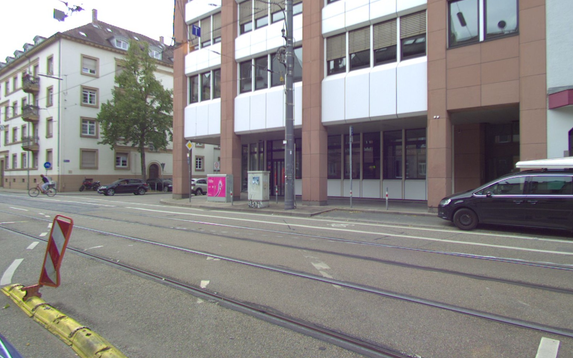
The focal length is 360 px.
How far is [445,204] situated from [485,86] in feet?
14.9

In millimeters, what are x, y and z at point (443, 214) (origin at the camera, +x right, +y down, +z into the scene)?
(4830, 1053, 11115)

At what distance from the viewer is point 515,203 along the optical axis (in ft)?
31.8

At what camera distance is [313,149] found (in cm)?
1693

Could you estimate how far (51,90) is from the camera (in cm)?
3768

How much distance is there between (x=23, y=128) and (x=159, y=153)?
16239 mm

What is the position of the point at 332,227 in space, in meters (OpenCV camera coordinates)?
(1.41, 1.44, 11.12)

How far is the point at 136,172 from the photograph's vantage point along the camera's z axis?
4177 centimetres

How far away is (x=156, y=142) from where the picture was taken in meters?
34.9

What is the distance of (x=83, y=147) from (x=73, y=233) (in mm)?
31979

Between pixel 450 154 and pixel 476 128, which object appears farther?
pixel 476 128

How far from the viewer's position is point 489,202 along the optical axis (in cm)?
1009

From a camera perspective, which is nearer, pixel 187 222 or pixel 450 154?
pixel 187 222

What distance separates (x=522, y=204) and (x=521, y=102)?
4.03 metres

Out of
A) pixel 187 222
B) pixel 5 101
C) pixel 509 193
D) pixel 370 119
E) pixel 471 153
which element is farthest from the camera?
pixel 5 101

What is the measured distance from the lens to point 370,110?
15.2m

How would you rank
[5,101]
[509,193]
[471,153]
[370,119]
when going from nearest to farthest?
[509,193] → [370,119] → [471,153] → [5,101]

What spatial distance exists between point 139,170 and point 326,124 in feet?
104

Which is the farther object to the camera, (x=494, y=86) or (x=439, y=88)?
(x=439, y=88)

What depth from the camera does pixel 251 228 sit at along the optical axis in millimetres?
10641

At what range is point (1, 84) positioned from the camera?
161 ft

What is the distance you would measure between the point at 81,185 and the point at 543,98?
39080mm

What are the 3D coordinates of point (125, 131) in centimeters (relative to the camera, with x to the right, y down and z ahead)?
(-1498, -426, 3371)
